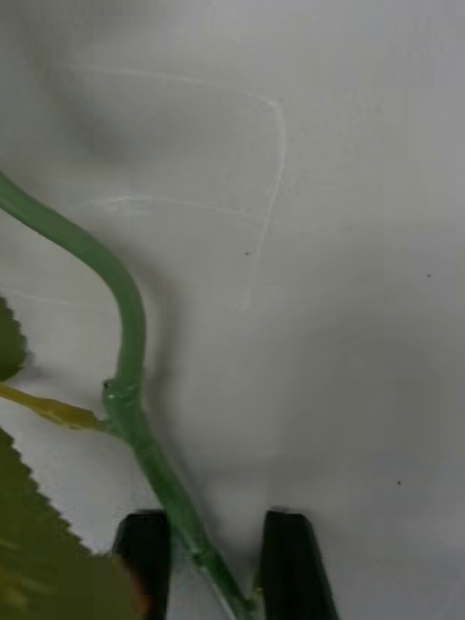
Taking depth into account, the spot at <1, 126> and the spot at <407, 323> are 4 inches apart.
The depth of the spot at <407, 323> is 4 inches.
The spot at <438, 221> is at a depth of 4 inches.
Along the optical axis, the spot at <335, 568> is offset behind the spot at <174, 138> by 1 inch.
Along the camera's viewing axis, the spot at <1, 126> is 3 inches out.
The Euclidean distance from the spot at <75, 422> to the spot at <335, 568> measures 3 inches.
